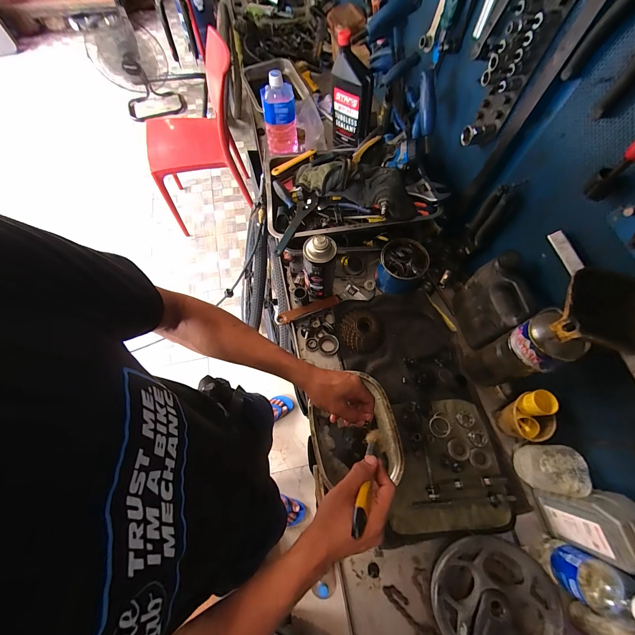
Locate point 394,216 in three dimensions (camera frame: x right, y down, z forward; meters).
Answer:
(0.162, -0.213, 0.589)

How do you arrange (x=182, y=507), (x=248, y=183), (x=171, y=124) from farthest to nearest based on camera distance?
(x=248, y=183) > (x=171, y=124) > (x=182, y=507)

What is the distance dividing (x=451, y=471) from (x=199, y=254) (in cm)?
169.9

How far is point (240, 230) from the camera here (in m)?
1.80

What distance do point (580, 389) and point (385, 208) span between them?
467 millimetres

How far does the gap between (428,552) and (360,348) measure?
368 millimetres

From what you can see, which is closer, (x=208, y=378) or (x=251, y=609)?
(x=251, y=609)

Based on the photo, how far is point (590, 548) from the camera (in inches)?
16.20

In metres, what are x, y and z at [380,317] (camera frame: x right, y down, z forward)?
(0.144, 0.000, 0.641)

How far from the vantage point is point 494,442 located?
1.743 ft

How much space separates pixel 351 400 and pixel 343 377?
0.222ft

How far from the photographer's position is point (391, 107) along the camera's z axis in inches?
31.35

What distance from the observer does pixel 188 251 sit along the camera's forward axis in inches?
68.52

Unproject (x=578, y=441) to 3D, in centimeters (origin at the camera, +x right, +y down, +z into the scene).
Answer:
(42.3, 20.1, 45.5)

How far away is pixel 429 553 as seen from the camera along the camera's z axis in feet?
1.56

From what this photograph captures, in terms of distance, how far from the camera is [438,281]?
2.183 ft

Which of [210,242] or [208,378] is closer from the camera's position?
[208,378]

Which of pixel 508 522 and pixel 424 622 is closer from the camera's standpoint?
pixel 424 622

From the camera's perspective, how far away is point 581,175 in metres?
0.39

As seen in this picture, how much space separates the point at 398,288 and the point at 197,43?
2.59m

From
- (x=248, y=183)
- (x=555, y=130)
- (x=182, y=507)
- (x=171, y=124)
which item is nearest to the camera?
(x=182, y=507)

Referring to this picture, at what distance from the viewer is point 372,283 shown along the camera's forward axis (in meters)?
0.66

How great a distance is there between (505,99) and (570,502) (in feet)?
2.11
